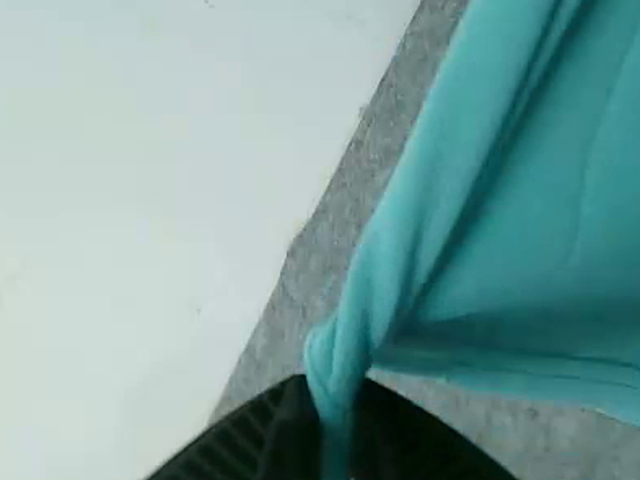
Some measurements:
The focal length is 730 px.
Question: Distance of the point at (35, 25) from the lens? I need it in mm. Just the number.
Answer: 410

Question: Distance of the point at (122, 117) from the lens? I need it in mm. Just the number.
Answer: 453

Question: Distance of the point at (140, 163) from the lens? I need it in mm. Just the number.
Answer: 470

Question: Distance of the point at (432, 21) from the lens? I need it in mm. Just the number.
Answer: 475

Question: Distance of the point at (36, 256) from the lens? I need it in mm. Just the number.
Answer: 471

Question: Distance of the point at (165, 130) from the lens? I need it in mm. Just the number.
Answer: 467

